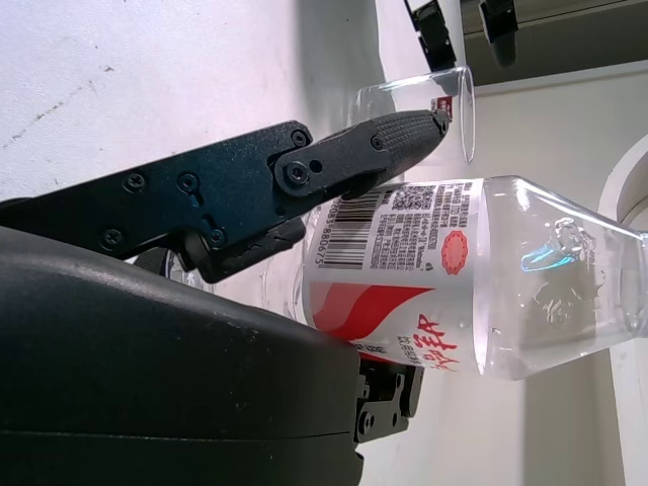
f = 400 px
### what depth is the surface at (101,170) at
A: 5.8 centimetres
B: 23.2 centimetres
C: 2.9 centimetres
D: 11.6 centimetres
D

